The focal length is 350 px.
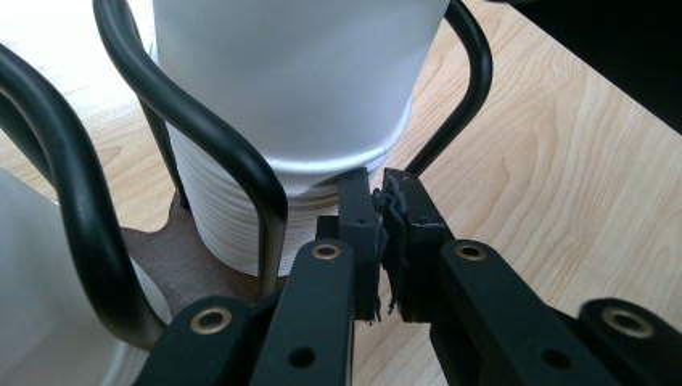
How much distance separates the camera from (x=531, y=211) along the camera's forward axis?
0.244 meters

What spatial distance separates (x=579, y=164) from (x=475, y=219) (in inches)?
4.91

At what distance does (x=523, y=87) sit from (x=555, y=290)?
0.184m

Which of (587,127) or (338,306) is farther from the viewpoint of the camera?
(587,127)

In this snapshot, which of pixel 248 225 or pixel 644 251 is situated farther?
pixel 644 251

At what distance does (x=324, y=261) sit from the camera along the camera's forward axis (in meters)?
0.066

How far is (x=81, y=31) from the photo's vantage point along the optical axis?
22.4 centimetres

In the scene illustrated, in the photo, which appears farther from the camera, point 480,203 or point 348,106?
point 480,203

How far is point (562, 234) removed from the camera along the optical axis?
24.2 centimetres

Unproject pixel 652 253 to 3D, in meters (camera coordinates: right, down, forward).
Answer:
(0.229, 0.044, 0.254)

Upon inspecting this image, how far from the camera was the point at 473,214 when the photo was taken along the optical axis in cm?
23.1

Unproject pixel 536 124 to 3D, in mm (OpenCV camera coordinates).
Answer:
(164, -58, 292)

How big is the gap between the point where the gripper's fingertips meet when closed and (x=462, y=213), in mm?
137

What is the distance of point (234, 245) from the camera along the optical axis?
128 millimetres

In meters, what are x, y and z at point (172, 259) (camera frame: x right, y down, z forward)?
(-0.078, 0.031, 0.162)

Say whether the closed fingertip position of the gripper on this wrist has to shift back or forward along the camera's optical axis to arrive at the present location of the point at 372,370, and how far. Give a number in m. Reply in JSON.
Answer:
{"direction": "forward", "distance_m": 0.059}

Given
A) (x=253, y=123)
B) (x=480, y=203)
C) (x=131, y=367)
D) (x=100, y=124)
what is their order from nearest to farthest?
(x=253, y=123) < (x=131, y=367) < (x=100, y=124) < (x=480, y=203)

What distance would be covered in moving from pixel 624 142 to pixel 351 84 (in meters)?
0.344

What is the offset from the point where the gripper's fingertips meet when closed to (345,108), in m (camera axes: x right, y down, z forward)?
(-0.009, -0.022, -0.030)

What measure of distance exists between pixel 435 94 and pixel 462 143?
0.161 ft

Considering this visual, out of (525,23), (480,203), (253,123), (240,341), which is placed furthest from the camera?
(525,23)

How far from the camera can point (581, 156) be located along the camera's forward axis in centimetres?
28.6

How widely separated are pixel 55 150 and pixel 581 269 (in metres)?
0.277

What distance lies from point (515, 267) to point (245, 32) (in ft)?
0.702

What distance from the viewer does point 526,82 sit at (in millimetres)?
317

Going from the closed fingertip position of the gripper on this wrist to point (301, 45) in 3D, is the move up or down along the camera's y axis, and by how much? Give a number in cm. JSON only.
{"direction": "up", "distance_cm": 3.1}

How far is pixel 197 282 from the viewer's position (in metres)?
0.159
